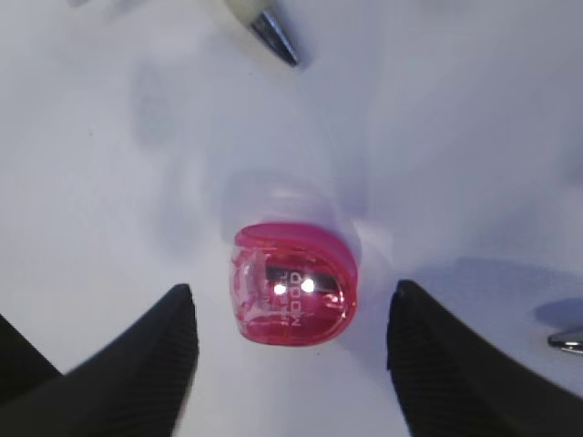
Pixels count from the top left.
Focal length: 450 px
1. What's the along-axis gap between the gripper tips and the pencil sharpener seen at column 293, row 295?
1.4 cm
